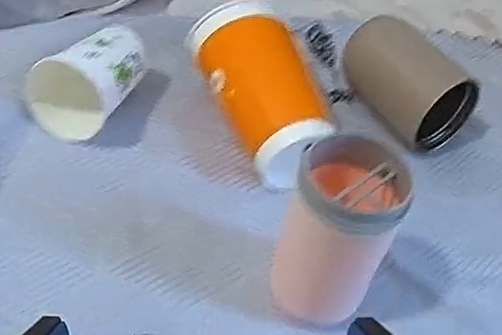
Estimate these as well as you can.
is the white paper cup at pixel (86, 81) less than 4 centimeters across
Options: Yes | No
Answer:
No
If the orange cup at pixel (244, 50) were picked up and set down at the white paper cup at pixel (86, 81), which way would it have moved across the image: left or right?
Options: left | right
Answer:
left
